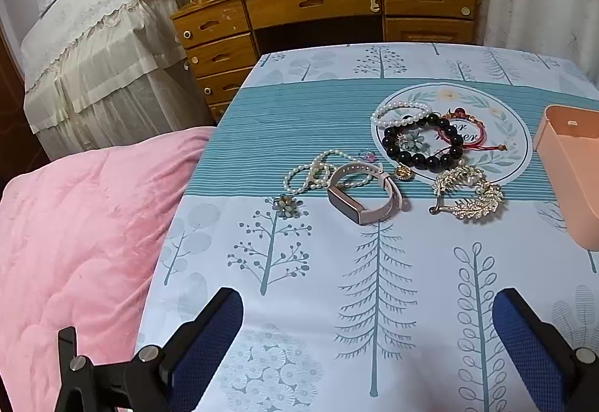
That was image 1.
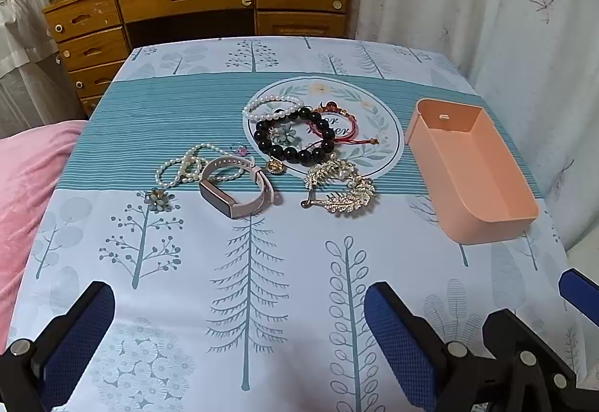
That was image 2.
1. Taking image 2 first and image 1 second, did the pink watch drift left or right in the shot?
right
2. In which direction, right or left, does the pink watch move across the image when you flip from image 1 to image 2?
left
